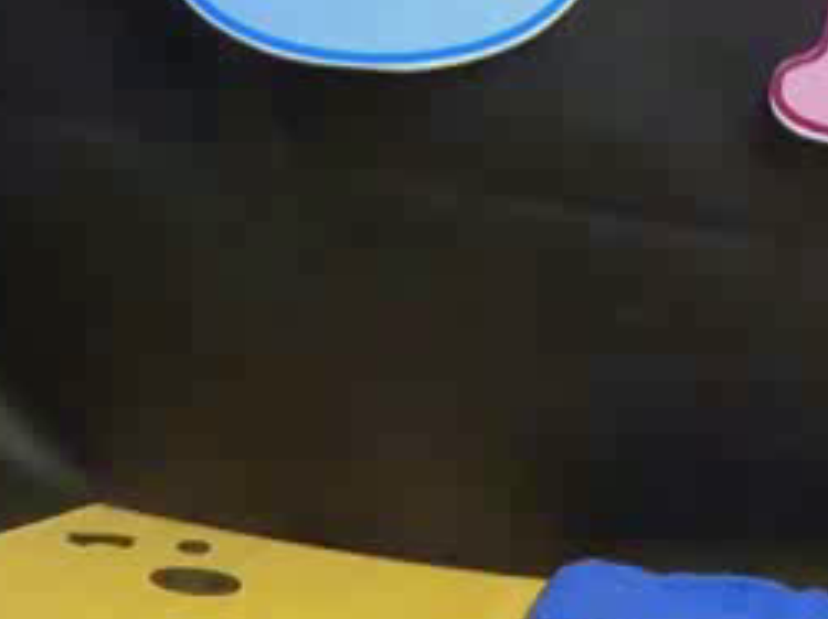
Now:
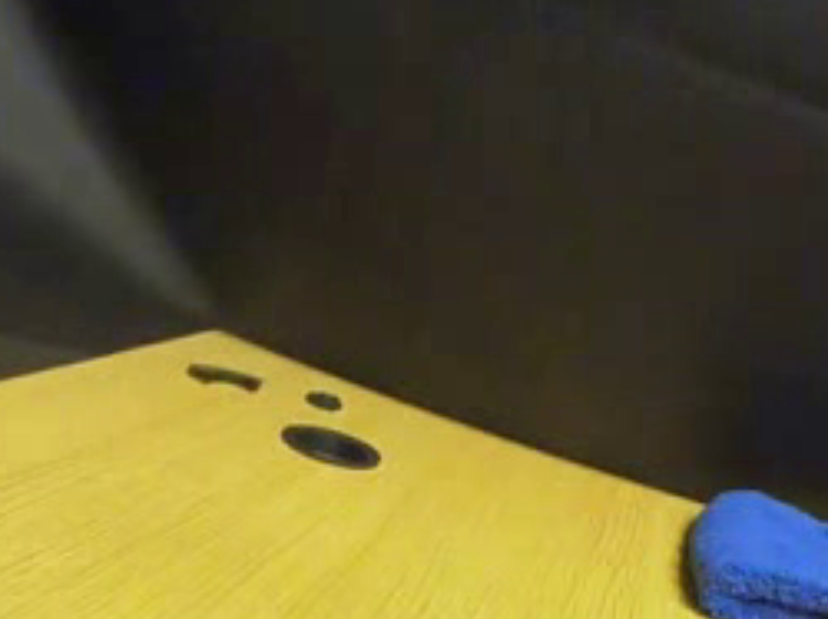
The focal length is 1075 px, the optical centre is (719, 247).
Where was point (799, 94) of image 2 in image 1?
[528, 191]
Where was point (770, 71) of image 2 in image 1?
[497, 176]
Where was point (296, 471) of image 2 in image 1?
[161, 603]
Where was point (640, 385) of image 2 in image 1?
[465, 481]
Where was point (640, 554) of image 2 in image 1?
out of view
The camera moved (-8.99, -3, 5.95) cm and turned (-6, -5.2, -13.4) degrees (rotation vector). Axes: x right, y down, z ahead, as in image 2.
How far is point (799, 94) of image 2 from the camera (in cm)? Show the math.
Same point in image 1: (528, 191)
Lens distortion: too large to triangulate
Estimated depth: about 64.4 cm
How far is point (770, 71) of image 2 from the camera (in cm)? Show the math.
Same point in image 1: (497, 176)
Lens distortion: too large to triangulate
Estimated depth: about 64.1 cm
